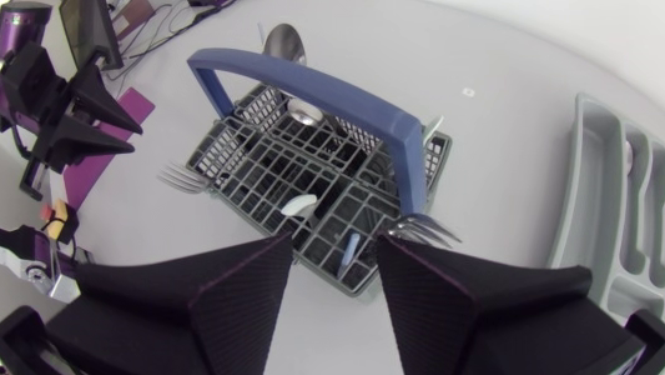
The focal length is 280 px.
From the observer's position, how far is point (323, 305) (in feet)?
0.96

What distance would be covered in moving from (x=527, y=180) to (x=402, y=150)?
27.8cm

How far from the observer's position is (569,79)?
356mm

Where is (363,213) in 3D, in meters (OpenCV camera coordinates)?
(0.022, 0.019, 0.203)

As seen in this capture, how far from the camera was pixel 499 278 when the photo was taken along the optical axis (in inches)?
2.46

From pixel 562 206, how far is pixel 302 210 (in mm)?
318

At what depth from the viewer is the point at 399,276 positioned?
3.92 inches

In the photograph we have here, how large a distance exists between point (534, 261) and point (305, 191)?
266mm

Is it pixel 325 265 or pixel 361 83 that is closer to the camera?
pixel 325 265

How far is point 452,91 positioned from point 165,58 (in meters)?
0.80

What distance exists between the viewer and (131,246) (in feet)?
1.26

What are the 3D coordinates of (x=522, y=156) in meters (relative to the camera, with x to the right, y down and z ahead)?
(0.254, -0.036, 0.318)

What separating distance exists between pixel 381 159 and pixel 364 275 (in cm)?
9.1

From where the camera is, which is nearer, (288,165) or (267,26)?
(288,165)

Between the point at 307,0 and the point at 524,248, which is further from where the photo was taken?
the point at 307,0

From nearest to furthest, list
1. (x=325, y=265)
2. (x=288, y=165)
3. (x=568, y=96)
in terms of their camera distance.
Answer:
(x=325, y=265) → (x=288, y=165) → (x=568, y=96)

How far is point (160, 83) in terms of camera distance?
2.017 feet

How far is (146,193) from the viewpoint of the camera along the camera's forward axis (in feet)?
1.42

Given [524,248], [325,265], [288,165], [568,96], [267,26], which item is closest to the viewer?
[325,265]

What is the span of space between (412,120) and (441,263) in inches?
2.80

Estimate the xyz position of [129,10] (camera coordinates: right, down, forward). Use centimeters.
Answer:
(-153.0, -126.5, 138.6)

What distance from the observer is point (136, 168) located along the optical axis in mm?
472

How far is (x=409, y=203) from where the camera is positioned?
170 mm
